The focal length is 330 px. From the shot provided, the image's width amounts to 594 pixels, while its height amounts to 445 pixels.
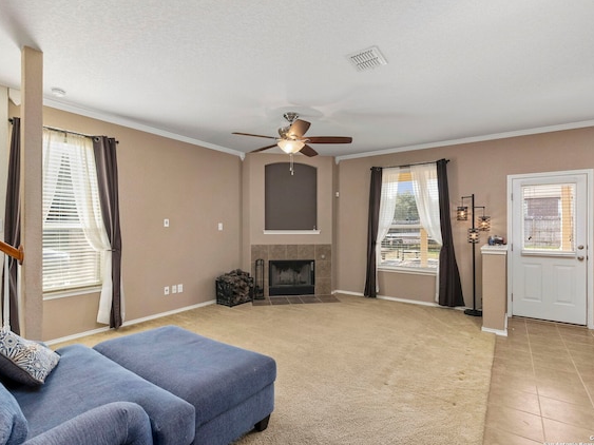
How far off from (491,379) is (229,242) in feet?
13.9

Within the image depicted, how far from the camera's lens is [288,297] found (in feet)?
19.1

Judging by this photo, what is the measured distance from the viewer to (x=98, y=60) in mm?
2666

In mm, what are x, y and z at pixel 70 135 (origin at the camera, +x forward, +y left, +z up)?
(3666, 2544, 977)

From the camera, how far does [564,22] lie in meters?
2.15

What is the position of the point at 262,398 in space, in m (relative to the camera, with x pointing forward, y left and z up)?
(2.09, 0.22, -1.12)

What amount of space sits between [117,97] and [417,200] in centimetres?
446

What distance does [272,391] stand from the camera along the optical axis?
85.8 inches

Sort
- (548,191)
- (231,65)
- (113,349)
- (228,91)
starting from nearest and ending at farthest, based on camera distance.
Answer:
1. (113,349)
2. (231,65)
3. (228,91)
4. (548,191)

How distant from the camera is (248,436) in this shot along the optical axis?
6.85 ft

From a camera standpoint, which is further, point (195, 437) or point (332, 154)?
point (332, 154)

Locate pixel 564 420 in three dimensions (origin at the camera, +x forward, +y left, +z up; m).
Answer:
(2.26, -1.85, -1.37)

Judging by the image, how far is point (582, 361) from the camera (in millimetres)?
3201

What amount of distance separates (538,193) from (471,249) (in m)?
1.17

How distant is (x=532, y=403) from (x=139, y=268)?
437 centimetres

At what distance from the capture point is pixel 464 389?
2652 millimetres

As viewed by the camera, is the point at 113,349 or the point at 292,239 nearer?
the point at 113,349

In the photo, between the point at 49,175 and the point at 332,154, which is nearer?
the point at 49,175

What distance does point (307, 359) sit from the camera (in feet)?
10.6

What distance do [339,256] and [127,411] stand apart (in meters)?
5.20

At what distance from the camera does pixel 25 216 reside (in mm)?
2497

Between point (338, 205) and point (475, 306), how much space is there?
2850mm

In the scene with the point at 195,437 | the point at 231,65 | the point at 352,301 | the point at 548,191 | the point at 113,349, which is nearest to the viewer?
the point at 195,437
